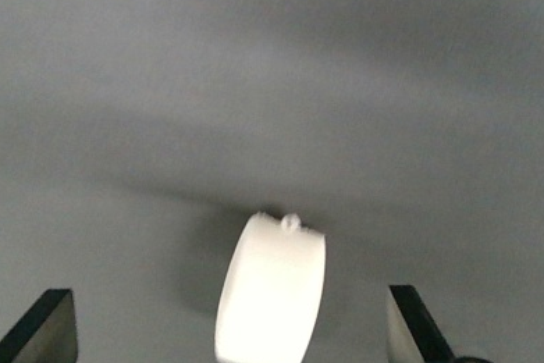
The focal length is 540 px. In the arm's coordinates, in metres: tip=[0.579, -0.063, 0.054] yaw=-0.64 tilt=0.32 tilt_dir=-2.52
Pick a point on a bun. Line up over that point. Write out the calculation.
Bun: at (272, 296)
Where the gripper would land: (252, 233)
Offset right in the picture ≈ 0.008 m
Offset up in the picture ≈ -0.018 m
Picture right, in the arm's axes = (cos(yaw), sin(yaw)) = (cos(-0.64), sin(-0.64)) = (0.802, -0.597)
Picture up, in the arm's axes = (-sin(yaw), cos(yaw)) = (0.597, 0.802)
Move = offset right × picture right + offset up × picture up = 0.008 × (0.802, -0.597) + (-0.018) × (0.597, 0.802) = (-0.004, -0.019) m
Target = tip + move = (0.579, -0.063) + (-0.004, -0.019) = (0.575, -0.082) m
Length of the move = √((-0.004)² + (-0.019)²) = 0.019 m
Already lined up (within 0.02 m)? 0.019 < 0.02, so yes
